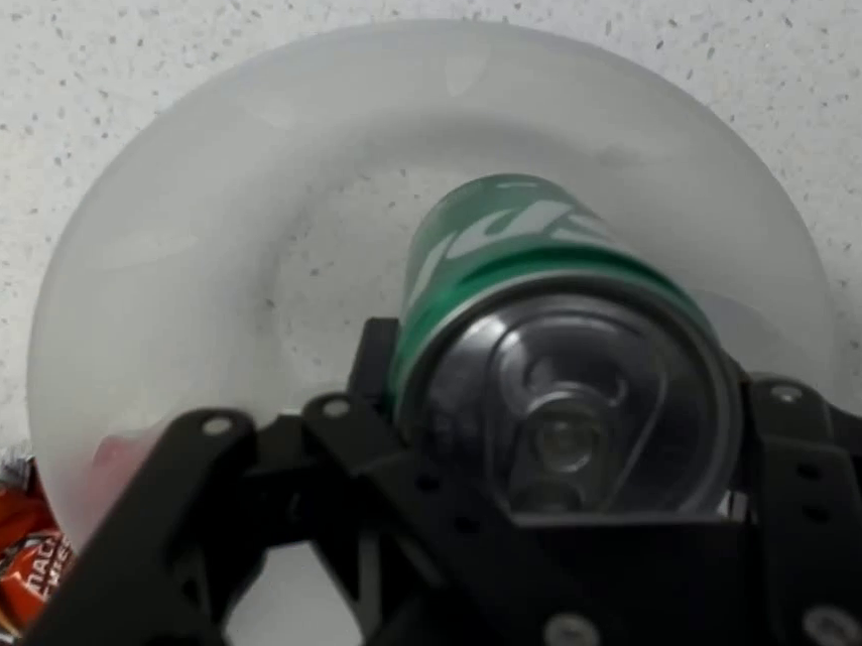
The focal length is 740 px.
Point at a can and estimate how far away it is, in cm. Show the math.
Pixel: (568, 387)
Edge pixels: (397, 344), (720, 344)
Apparent size = 720 - 397 = 323 px
Physical size ≈ 5.6 cm
Distance from the camera = focal length · physical size / apparent size = 740 · 5.6 / 323 = 12.8 cm
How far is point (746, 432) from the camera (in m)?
0.124
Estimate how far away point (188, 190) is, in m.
0.227
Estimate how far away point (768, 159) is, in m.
0.256
